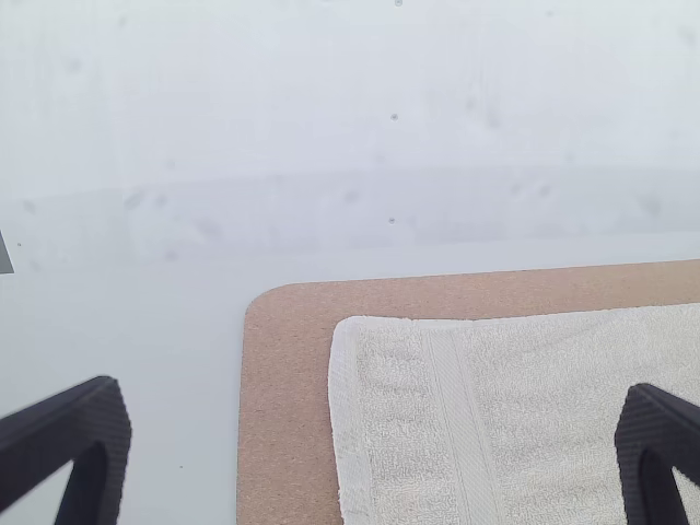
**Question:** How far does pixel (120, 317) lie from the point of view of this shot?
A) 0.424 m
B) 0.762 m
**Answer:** A

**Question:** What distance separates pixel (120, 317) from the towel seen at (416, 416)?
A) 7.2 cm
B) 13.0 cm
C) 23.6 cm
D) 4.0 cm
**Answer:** C

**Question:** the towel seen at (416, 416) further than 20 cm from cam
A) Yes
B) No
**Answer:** A

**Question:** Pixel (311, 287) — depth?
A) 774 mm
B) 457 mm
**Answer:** B

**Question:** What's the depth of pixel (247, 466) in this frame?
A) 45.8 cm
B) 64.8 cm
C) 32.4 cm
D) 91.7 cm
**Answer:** C

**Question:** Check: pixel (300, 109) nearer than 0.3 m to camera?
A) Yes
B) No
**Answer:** B

